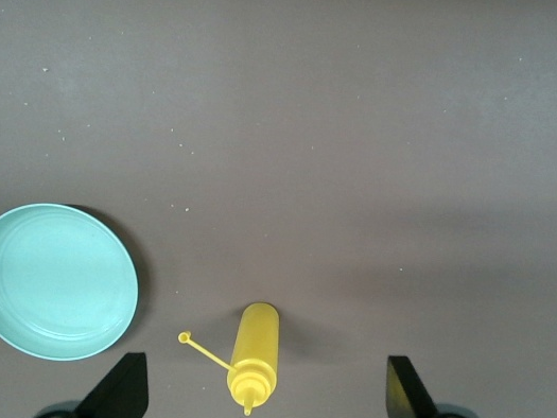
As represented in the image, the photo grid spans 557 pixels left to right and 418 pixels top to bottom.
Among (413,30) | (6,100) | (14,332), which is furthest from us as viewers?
(14,332)

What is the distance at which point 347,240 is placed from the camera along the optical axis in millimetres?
503

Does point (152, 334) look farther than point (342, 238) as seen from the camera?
Yes

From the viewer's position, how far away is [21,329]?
526 millimetres

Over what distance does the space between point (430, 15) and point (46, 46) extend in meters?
0.434

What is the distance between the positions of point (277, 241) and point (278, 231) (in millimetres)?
12

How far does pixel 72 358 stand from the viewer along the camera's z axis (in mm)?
515

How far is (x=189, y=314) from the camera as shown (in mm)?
529

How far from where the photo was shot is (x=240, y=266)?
515 millimetres

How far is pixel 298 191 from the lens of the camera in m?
0.495

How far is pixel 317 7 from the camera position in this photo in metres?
0.457

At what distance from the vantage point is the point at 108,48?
473 millimetres

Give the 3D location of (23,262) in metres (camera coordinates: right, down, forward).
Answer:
(-0.313, 0.066, 0.517)

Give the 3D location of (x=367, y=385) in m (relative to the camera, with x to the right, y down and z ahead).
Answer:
(0.119, 0.236, 0.538)

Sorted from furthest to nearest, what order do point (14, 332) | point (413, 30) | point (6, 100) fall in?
point (14, 332)
point (6, 100)
point (413, 30)

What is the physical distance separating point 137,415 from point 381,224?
39.8 cm

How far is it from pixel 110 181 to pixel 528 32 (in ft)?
1.694

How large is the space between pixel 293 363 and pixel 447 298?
0.216 meters

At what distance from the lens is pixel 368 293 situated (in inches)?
20.23

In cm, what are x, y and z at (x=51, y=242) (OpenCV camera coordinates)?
(-27.6, 4.1, 51.1)

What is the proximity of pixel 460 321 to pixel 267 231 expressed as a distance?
276 mm

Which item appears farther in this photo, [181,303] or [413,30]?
[181,303]

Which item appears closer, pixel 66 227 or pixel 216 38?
pixel 216 38
